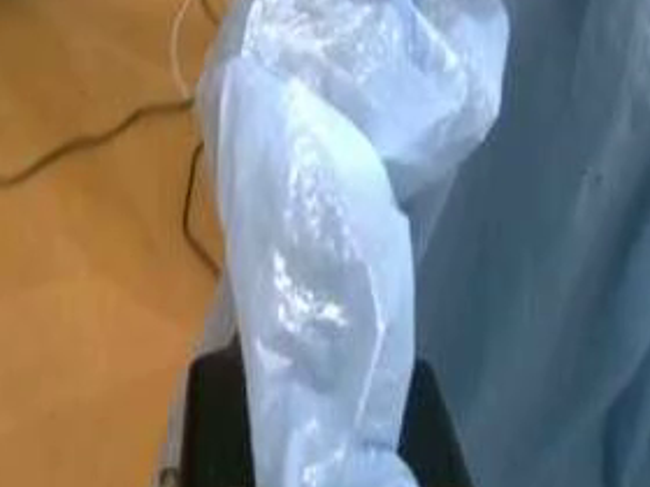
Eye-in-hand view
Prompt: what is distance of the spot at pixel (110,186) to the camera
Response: 116.7 centimeters

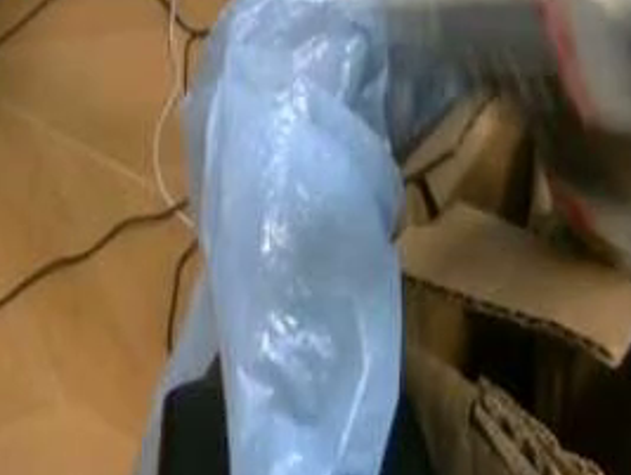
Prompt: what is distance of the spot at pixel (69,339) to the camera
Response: 109.1 centimeters

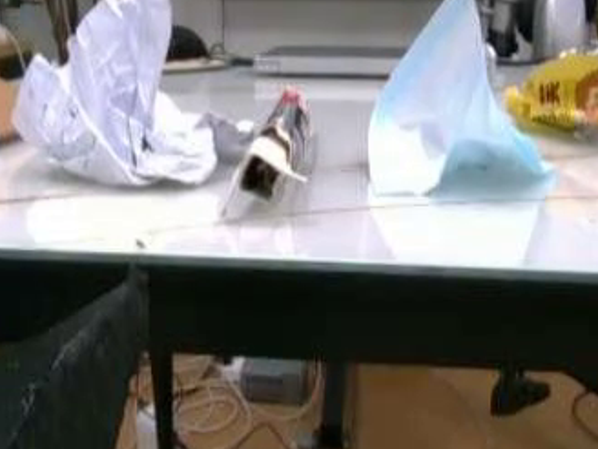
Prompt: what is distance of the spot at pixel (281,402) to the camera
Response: 168.3 centimeters

